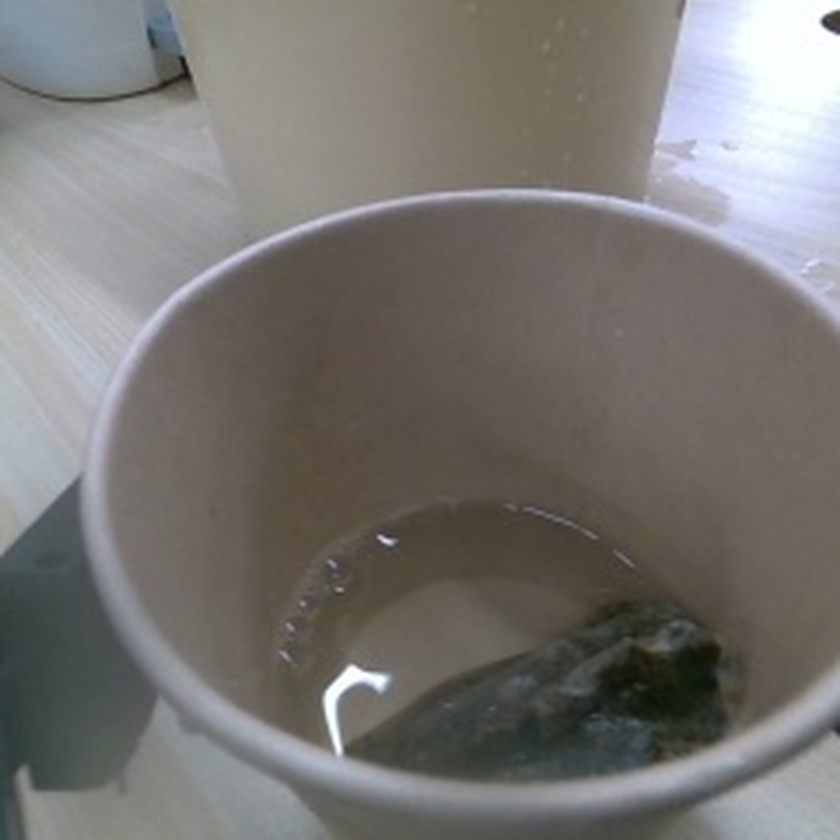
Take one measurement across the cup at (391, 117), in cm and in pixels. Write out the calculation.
Actual size ≈ 12.4 cm
Endpoints: (211, 117), (659, 117)
Size in pixels = 659 - 211 = 448 px
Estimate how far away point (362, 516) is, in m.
0.141
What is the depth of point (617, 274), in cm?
9.8
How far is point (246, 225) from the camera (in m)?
0.260
